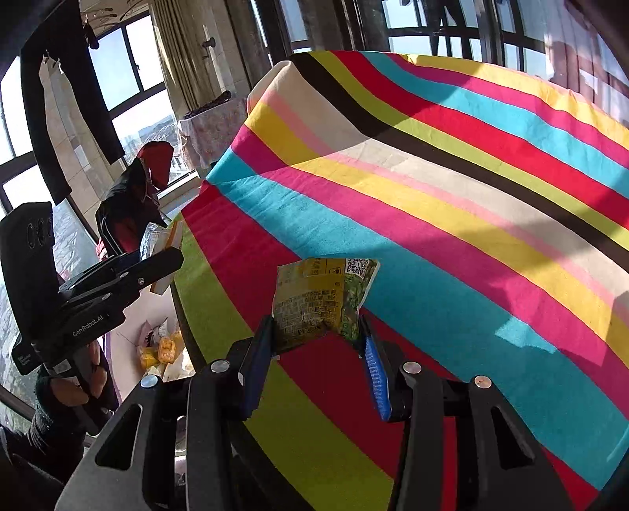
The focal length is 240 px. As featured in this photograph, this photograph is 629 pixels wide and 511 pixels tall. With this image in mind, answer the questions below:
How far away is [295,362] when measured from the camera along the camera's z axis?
0.14m

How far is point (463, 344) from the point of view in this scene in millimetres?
127

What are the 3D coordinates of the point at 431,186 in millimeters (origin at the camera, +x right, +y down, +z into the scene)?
(135, -88, 251)

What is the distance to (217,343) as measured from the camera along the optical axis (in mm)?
164

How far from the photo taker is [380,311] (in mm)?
159

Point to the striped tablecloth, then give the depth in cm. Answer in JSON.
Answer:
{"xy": [452, 220], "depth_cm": 20.6}

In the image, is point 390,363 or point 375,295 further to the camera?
point 375,295

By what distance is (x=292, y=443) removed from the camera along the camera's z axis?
10.9 centimetres

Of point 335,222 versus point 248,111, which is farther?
point 248,111

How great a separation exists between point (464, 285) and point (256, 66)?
2.02 m

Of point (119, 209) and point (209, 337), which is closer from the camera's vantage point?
point (209, 337)

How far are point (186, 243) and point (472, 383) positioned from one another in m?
0.30

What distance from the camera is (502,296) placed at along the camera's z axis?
0.462 feet

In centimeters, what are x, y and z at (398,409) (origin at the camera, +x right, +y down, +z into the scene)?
(2.5, 4.5, 6.1)

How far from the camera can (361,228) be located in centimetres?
22.1

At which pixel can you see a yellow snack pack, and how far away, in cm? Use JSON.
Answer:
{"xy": [320, 299], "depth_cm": 10.5}

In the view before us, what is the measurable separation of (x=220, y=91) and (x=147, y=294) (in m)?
2.14

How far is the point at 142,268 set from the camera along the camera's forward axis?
0.463 feet

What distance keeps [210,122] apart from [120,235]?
50.02 inches
